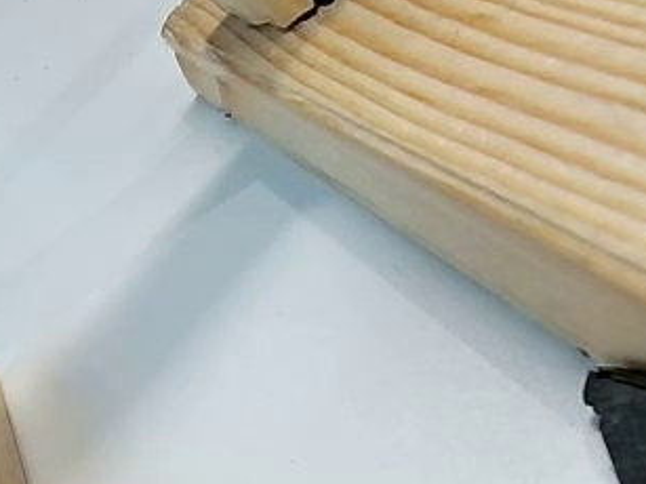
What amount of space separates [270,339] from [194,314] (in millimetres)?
26

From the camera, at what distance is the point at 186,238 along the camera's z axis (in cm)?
17.3

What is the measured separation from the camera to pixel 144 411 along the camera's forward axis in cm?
13.8

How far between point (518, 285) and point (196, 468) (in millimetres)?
70

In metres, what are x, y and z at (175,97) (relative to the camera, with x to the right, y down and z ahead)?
(-0.051, -0.049, 0.226)

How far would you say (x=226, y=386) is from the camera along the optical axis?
5.19 inches

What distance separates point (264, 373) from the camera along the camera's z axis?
129mm

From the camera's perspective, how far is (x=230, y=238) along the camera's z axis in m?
0.164

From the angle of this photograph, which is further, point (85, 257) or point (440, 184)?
point (85, 257)

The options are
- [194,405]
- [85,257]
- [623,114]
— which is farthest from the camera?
[85,257]

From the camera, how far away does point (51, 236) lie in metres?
0.209

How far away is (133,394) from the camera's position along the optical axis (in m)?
0.143

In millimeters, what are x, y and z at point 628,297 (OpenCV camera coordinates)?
(37, 7, 81)

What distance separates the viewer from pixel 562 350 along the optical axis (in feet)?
0.345

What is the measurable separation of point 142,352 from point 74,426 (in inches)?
0.96

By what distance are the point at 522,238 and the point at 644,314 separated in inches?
0.74

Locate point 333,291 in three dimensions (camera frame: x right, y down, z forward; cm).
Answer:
(0.2, 1.1, 13.5)

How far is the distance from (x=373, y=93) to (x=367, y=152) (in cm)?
1.2

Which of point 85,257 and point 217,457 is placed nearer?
point 217,457

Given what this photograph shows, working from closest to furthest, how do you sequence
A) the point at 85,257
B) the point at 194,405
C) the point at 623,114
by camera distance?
1. the point at 623,114
2. the point at 194,405
3. the point at 85,257

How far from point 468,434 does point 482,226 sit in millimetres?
33

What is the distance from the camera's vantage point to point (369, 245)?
5.49 inches
